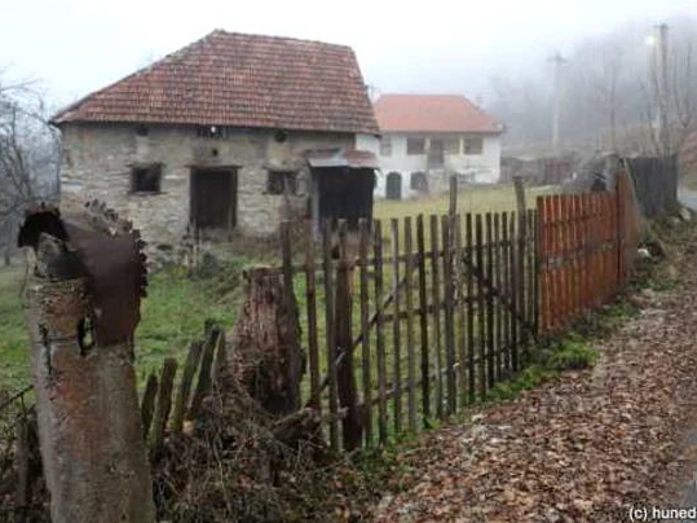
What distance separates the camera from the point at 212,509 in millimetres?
3320

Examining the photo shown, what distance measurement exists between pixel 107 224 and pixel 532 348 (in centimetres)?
539

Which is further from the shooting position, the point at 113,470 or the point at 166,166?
the point at 166,166

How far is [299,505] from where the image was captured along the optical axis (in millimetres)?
3783

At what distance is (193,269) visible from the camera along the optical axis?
18.2 meters

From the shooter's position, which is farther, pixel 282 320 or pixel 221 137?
pixel 221 137

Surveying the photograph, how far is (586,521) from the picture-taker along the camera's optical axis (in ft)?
12.5

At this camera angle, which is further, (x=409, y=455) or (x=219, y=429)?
(x=409, y=455)

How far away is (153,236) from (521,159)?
2970 centimetres

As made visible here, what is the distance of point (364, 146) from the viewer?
2374 centimetres

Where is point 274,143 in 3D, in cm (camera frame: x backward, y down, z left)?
(-1943, -358, 221)

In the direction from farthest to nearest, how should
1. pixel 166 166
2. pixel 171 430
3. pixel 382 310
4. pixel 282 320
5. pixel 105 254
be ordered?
pixel 166 166, pixel 382 310, pixel 282 320, pixel 171 430, pixel 105 254

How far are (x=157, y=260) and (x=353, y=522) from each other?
16.1 metres

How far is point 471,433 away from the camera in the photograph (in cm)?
518

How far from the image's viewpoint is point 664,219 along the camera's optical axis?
50.9ft

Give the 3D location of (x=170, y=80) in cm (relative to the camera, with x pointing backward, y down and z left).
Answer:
(-1952, -543, 535)

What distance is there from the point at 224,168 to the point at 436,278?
14594 millimetres

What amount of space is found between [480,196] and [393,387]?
87.0 feet

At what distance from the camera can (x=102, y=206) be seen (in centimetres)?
275

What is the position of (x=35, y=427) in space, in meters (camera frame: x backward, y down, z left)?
(-3.10, 0.78, 1.47)

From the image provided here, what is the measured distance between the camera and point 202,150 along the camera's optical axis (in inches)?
747

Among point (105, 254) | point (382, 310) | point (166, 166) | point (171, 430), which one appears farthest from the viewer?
point (166, 166)

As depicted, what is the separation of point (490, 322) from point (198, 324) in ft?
23.4
